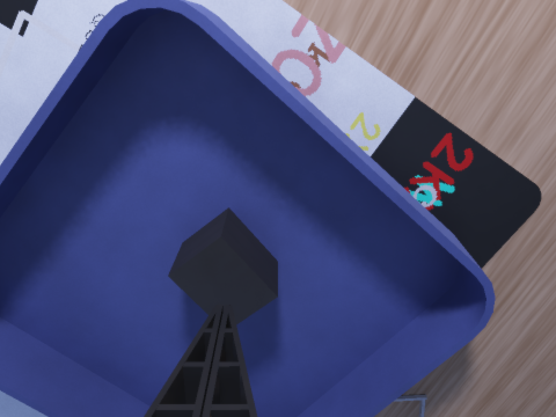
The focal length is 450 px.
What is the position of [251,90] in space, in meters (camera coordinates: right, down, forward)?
(-0.012, -0.056, 0.214)

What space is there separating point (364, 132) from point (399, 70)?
0.110 ft

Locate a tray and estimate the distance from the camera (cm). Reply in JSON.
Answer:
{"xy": [148, 181], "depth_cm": 23.2}

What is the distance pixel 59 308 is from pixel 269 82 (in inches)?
7.20

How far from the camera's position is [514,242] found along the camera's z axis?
24.9cm

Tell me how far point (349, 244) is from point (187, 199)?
3.55 inches

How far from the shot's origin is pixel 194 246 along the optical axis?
224 mm

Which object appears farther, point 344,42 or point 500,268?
point 500,268

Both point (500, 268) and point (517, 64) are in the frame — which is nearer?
point (517, 64)

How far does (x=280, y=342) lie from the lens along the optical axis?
27.1cm

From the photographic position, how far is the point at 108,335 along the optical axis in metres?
0.270

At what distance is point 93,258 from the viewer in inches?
9.83

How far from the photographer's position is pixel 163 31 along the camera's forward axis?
0.204m

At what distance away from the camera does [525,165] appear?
0.759ft

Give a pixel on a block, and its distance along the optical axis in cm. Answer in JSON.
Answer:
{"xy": [226, 268], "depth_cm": 21.2}

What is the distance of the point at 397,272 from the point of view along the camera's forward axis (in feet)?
0.827

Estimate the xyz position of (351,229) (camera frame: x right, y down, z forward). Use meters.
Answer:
(0.040, 0.012, 0.242)

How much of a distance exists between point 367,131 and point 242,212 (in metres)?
0.077
